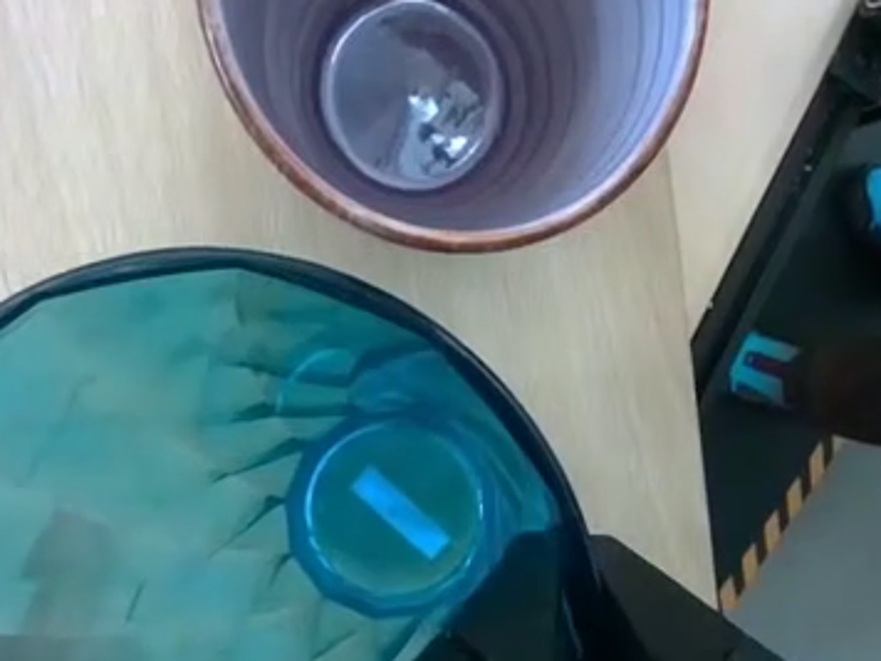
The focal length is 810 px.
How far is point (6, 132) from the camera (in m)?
0.21
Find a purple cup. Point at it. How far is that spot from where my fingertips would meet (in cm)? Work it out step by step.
Where the fingertips would meet: at (566, 569), depth ≈ 11.0 cm
Purple cup: at (461, 100), depth ≈ 23.1 cm
Ahead = object depth - fingertip depth = 23.1 - 11.0 = 12.1 cm
Right of the fingertips ≈ -1.9 cm
Down from the fingertips ≈ -11.4 cm
Distance = √(ahead² + right² + down²) = √(12.1² + (-1.9)² + (-11.4)²) = 16.7 cm
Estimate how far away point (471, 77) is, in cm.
23.0
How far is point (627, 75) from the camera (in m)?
0.15
